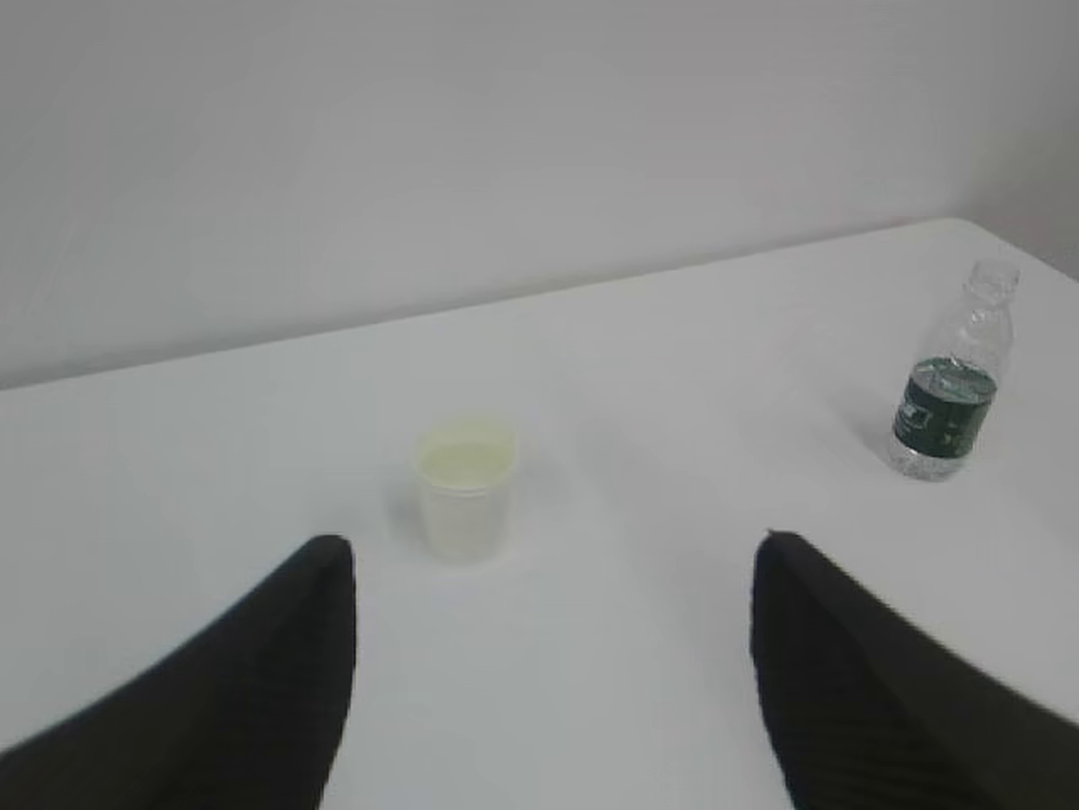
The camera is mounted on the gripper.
Query: Suppose something hits the bottle at <953, 383> on the side next to the cup. Does the bottle at <953, 383> move right or left in the image?
Result: Right
Query: Reading this image like a line of English text, which would you reach first, the cup or the bottle at <953, 383>?
Result: The cup
